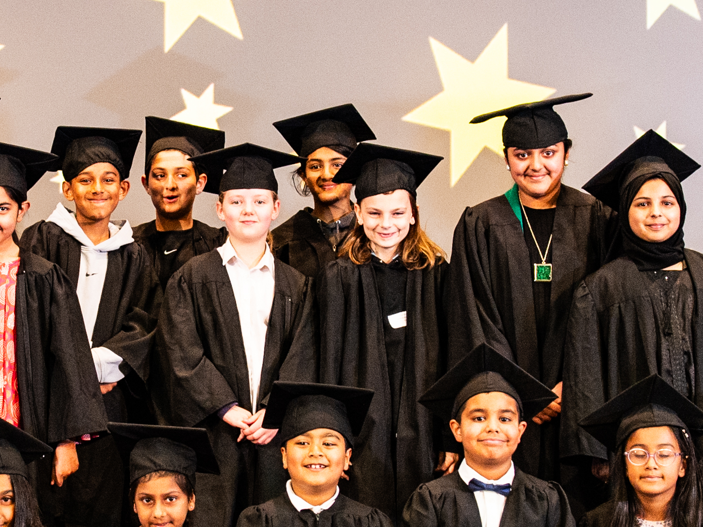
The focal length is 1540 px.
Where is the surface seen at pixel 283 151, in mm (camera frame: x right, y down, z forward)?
(-259, -422, 5830)

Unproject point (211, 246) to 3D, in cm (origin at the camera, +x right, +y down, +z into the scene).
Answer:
(-46, -6, 508)

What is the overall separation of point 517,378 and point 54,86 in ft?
8.52

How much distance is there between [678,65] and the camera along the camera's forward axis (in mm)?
6436

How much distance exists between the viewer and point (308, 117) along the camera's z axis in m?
5.22

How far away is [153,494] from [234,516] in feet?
1.79

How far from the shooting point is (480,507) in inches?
170

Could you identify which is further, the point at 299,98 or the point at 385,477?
the point at 299,98

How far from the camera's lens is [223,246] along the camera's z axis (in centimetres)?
488

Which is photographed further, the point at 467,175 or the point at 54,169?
the point at 467,175

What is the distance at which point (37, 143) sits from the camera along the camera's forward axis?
612 centimetres

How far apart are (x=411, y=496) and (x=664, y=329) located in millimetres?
1029

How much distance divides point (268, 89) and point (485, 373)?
88.2 inches

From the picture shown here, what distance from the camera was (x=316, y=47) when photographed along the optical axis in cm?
628

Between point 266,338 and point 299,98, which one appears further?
point 299,98

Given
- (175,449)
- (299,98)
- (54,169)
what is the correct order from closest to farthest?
(175,449)
(54,169)
(299,98)

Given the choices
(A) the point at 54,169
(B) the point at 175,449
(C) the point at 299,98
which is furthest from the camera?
(C) the point at 299,98

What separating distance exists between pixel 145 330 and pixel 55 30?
5.86ft

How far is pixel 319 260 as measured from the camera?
5.21 m

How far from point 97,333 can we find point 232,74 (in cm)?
168

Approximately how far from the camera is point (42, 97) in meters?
6.12

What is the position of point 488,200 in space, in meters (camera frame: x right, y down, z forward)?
(0.47, -0.22, 5.48)

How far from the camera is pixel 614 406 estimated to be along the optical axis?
4379 mm
